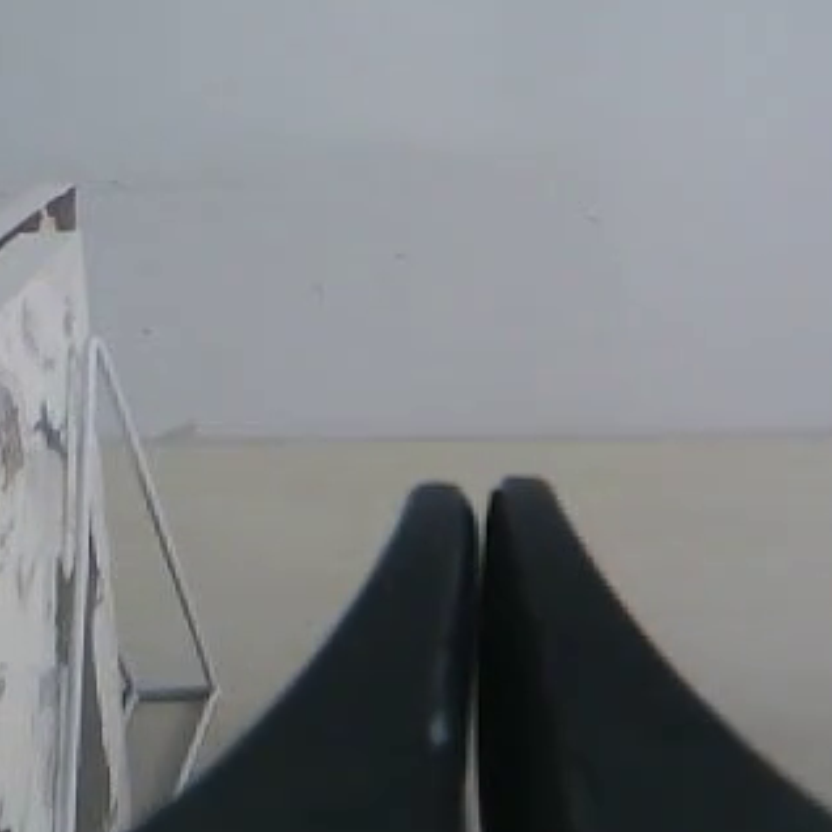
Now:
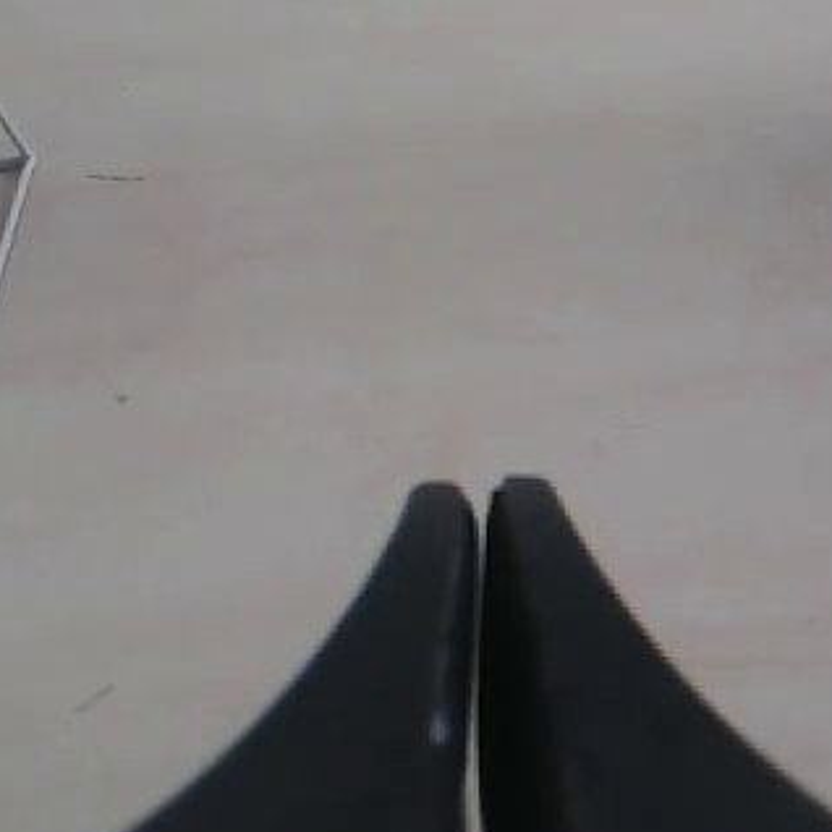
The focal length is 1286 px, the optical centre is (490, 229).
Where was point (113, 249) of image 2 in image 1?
hidden
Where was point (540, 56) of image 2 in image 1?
[709, 642]
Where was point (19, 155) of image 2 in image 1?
[206, 685]
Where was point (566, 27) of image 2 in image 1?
[735, 613]
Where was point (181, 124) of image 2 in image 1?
hidden
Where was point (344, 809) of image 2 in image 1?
on the gripper
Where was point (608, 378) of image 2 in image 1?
out of view
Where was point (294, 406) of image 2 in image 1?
out of view
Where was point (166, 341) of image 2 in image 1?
out of view
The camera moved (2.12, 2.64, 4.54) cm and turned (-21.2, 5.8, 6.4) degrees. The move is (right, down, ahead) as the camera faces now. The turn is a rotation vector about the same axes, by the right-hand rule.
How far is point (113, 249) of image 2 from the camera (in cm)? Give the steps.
In image 1: hidden, so can't triangulate
Estimated depth ~ 43.6 cm
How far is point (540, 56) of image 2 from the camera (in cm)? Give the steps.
In image 1: (709, 642)
Lens distortion: small
Corrected for the turn = (709, 642) rotated by (21.2, -5.8, -6.4) degrees = (585, 133)
Parallax in y = 133 - 56 = 77 px
Pixels from centre = 133 - 229 = -96 px
Depth = (focal length * move down - pixels from centre * move ahead) / parallax = (1286 * 2.64 - (-96) * 4.54) / 77 = (3395.04 - (-435.84)) / 77 = 3830.88 / 77 = 49.8 cm
